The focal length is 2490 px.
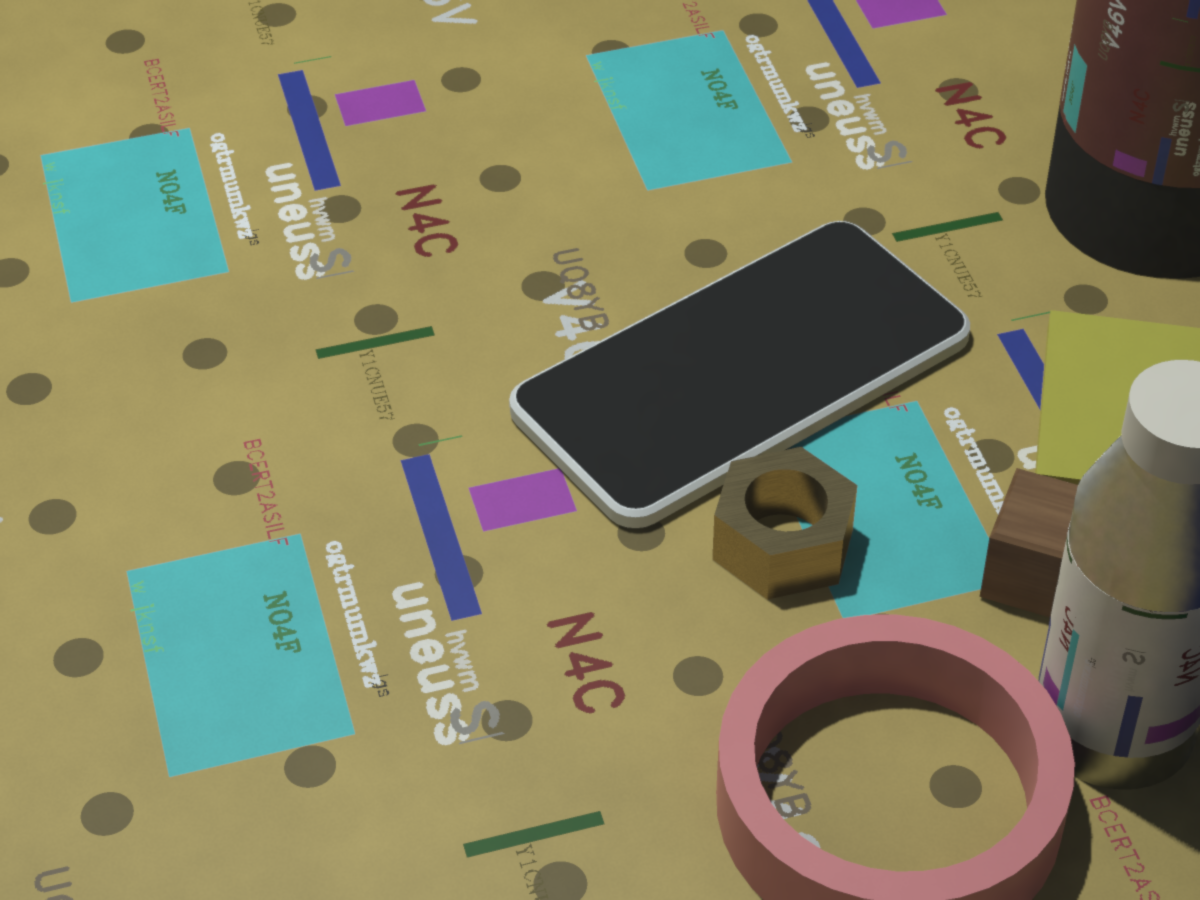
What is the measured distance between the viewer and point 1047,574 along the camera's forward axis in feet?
2.35

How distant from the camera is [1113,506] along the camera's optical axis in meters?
0.62

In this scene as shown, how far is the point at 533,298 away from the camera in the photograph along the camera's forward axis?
82.3 centimetres

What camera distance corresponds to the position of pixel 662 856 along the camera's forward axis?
67.3 centimetres

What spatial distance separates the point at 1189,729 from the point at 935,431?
143mm

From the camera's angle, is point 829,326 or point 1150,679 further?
point 829,326

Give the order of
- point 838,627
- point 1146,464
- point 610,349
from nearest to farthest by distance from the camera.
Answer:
point 1146,464 → point 838,627 → point 610,349

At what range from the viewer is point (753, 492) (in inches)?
29.29

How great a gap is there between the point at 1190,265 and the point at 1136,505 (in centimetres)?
22.8

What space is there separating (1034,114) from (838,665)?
0.28 metres

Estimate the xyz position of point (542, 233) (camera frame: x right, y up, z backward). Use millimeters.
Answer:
(-20, 74, -845)

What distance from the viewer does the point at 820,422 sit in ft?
2.55

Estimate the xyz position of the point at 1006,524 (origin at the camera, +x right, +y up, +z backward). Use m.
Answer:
(0.117, -0.021, -0.715)

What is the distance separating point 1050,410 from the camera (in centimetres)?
77.5

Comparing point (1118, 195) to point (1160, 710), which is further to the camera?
point (1118, 195)

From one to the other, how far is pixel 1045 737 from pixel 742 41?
0.34m

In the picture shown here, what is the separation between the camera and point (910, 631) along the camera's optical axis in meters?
0.69
